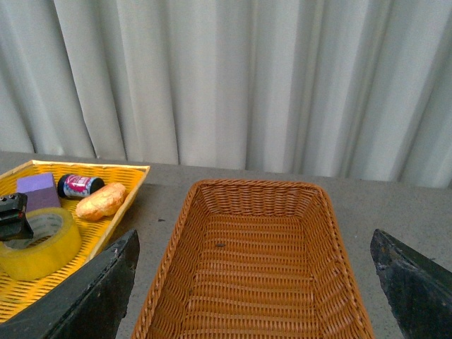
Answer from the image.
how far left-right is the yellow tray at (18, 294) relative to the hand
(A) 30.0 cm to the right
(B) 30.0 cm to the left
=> B
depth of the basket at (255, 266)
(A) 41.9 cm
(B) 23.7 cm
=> A
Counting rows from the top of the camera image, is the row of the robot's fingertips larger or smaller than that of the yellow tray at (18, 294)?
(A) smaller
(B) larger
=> A
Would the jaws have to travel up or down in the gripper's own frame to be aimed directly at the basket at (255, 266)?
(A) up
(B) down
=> B
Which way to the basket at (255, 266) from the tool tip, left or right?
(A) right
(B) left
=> A
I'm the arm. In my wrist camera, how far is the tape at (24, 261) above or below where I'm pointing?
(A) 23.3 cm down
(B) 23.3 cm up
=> A
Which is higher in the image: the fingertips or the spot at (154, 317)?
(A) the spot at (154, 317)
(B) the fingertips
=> B
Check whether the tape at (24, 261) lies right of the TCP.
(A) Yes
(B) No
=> B
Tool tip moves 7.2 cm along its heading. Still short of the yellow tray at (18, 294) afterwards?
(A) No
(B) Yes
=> B
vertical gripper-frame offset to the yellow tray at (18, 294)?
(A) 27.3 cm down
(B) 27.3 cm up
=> A
